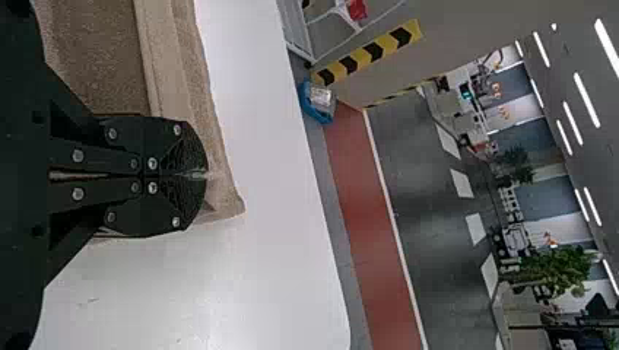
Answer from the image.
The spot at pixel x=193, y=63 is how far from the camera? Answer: Approx. 27.2 cm.
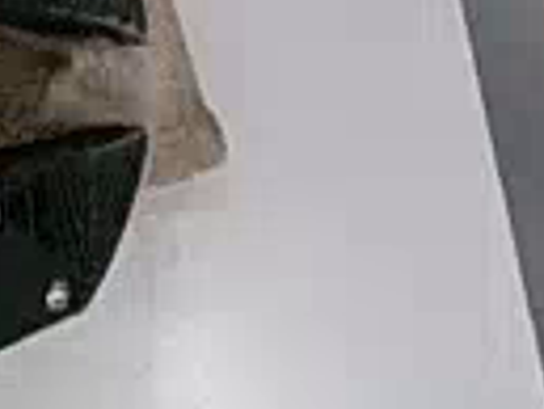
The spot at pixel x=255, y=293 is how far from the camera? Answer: Approx. 28.3 cm.
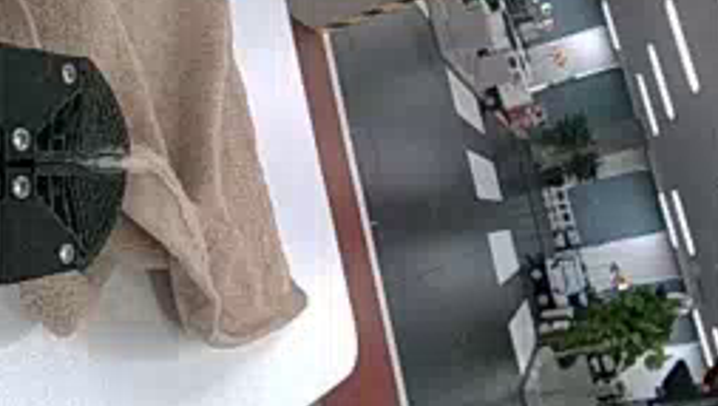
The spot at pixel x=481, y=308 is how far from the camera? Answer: Approx. 538.3 cm.
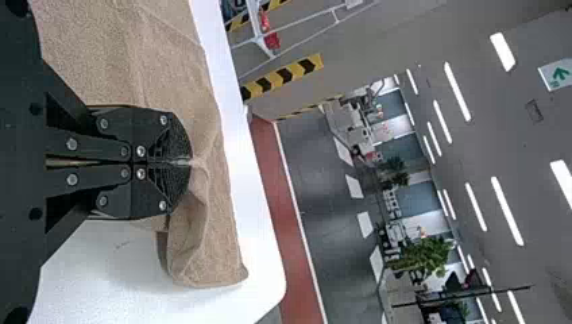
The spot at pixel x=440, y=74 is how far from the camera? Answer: Approx. 667.7 cm.
